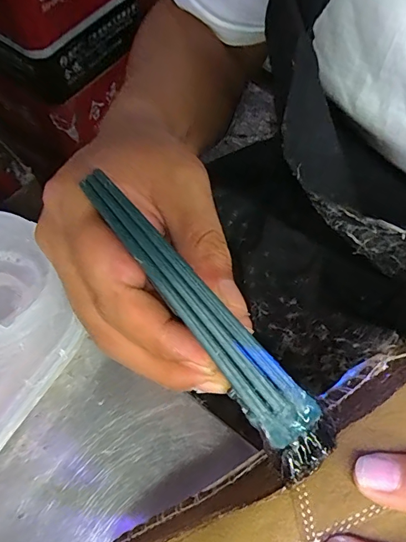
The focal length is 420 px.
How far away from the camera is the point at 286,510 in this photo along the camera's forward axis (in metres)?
0.152

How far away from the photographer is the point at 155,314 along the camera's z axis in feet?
0.519

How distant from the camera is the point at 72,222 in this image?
159 millimetres

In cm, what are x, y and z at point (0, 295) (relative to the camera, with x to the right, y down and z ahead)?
(-12.9, 1.7, 26.9)

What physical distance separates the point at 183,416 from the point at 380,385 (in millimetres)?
138

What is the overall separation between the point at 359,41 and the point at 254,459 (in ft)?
0.739

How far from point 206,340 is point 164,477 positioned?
0.474 feet

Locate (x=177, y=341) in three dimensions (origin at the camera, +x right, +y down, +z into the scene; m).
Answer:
(-0.010, 0.027, 0.157)

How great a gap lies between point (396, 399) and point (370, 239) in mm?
108

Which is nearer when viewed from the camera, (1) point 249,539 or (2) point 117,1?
(1) point 249,539

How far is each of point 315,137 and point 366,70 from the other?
6.5 centimetres

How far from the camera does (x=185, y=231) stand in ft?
0.577

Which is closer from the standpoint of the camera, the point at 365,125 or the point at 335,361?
the point at 365,125

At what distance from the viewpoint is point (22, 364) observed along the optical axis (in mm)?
244

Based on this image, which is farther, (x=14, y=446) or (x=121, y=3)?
(x=121, y=3)

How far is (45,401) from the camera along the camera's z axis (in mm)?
268

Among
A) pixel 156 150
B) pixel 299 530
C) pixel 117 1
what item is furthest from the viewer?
pixel 117 1

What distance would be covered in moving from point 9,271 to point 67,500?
0.145 meters

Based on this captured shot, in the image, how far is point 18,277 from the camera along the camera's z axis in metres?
0.265

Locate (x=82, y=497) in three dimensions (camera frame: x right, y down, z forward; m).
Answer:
(-0.073, 0.138, 0.241)

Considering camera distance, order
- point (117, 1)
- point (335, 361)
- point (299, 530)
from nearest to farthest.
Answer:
1. point (299, 530)
2. point (335, 361)
3. point (117, 1)

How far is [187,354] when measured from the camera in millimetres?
158

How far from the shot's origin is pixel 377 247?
248 millimetres
